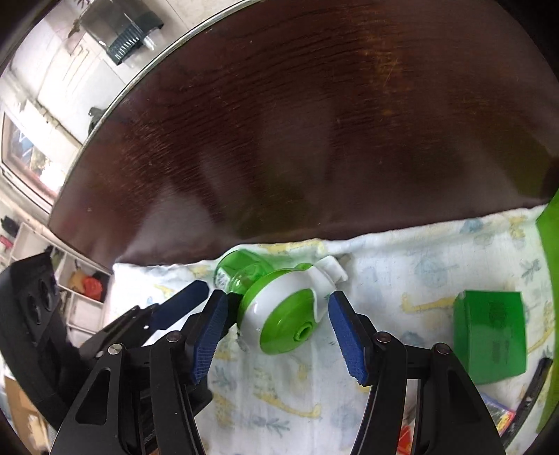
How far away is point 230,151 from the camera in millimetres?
92

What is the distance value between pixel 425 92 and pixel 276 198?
9.4 centimetres

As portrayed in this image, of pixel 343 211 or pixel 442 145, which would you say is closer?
pixel 442 145

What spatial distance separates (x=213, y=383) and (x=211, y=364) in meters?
0.02

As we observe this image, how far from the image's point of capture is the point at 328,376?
12.4cm

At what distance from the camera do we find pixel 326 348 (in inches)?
5.30

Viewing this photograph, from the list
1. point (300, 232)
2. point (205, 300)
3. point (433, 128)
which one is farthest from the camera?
point (205, 300)

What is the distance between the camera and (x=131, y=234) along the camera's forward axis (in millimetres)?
172

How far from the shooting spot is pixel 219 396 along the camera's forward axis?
0.478 feet

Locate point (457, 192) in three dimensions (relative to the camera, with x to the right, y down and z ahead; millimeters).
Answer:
(107, -28, 93)

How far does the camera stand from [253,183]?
11.0cm

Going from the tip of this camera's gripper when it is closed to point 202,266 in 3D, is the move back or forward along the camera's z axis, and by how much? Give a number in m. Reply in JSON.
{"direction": "forward", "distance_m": 0.057}

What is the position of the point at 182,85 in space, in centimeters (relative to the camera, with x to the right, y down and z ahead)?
(-3.7, -6.0, 6.2)

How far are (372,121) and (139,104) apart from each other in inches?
3.96

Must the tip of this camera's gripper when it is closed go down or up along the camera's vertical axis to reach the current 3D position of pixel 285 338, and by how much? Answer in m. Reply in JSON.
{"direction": "down", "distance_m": 0.019}

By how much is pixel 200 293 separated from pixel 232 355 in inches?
2.38

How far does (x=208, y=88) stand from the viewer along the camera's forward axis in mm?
65

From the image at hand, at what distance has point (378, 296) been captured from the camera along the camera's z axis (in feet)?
0.45

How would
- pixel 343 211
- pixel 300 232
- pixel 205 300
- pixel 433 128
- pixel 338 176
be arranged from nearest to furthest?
1. pixel 433 128
2. pixel 338 176
3. pixel 343 211
4. pixel 300 232
5. pixel 205 300

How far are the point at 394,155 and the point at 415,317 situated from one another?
0.345ft

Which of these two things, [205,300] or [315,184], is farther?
[205,300]

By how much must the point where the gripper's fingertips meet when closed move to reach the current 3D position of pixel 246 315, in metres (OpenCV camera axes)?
(-0.018, 0.005, -0.019)

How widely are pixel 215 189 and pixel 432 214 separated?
137 millimetres

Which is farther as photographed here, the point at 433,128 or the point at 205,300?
the point at 205,300

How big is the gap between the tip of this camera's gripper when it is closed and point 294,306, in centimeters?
2.1

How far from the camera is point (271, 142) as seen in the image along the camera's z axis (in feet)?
0.29

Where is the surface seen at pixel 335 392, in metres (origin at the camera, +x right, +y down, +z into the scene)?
(0.040, 0.104, 0.116)
